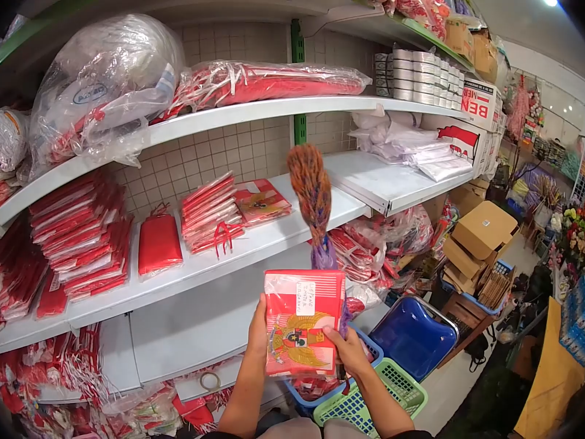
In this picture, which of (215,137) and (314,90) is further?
(215,137)

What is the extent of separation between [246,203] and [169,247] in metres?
0.246

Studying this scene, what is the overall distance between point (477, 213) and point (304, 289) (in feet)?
3.525

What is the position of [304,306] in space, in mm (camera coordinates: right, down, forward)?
(21, 150, 367)

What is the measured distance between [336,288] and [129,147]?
0.387m

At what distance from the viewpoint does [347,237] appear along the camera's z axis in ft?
3.408

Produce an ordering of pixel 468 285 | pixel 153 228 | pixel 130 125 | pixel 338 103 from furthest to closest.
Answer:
pixel 468 285, pixel 153 228, pixel 338 103, pixel 130 125

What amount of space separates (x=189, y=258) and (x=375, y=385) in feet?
1.562

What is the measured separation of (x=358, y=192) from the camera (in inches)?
26.78

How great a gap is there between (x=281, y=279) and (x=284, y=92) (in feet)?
1.180

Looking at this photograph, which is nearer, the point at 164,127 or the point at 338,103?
the point at 164,127

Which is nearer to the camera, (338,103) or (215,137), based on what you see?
(338,103)

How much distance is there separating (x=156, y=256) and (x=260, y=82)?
1.435 feet

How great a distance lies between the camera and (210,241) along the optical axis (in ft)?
1.530

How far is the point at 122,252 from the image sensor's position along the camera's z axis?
412 mm

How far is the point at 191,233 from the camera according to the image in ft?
1.536

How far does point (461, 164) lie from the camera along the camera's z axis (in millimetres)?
870

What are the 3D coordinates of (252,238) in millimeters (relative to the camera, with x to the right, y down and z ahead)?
(-95, 46, 526)

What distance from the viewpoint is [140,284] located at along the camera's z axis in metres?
0.391

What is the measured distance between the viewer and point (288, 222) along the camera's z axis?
57.2cm

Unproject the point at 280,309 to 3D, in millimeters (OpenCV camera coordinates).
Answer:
(-20, 156, 370)

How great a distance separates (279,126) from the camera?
0.839 metres

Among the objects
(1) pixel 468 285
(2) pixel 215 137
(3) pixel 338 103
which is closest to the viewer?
(3) pixel 338 103
